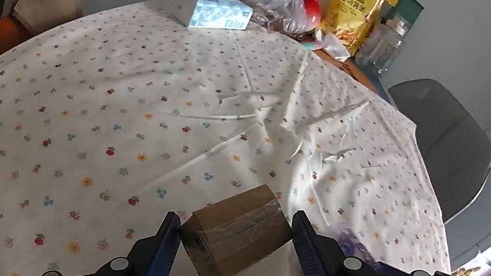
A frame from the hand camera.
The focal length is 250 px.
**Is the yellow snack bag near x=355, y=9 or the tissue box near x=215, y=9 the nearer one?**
The tissue box is closest.

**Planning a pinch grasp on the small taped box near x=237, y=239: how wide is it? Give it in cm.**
That'd be about 3.1 cm.

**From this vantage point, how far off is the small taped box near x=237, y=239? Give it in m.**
The small taped box near x=237, y=239 sits about 0.096 m away.

